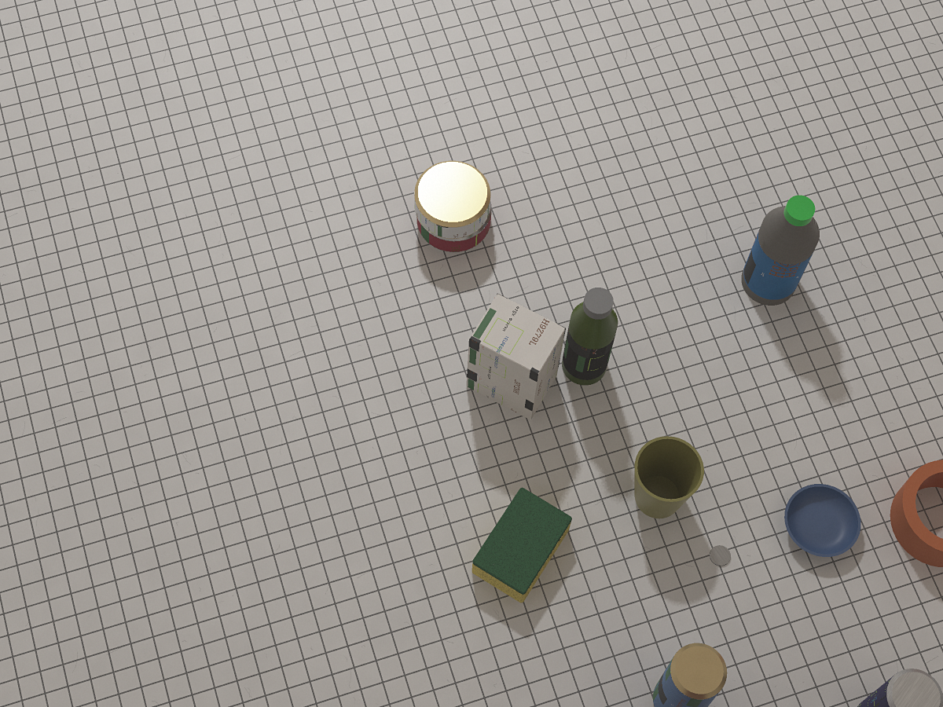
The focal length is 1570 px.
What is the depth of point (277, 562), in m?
1.630
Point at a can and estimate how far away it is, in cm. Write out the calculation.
Position in the image: (691, 678)
Opposite edges: (662, 675), (726, 675)
Size in the image = 726 - 662 = 64 px
True size ≈ 6.0 cm
Distance from the camera = focal length * true size / size in the image = 1570 * 6.0 / 64 = 147.2 cm
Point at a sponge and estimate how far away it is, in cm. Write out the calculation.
Position in the image: (521, 544)
Opposite edges: (494, 586), (547, 502)
Size in the image = sqrt((547 - 494)^2 + (586 - 502)^2) = 99 px
True size ≈ 10.2 cm
Distance from the camera = focal length * true size / size in the image = 1570 * 10.2 / 99 = 161.8 cm
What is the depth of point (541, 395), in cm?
168.2
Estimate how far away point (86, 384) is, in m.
1.706
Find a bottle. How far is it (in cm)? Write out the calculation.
Position in the image: (590, 338)
Opposite edges: (567, 331), (613, 340)
Size in the image = sqrt((613 - 567)^2 + (340 - 331)^2) = 47 px
True size ≈ 4.8 cm
Distance from the camera = focal length * true size / size in the image = 1570 * 4.8 / 47 = 160.3 cm
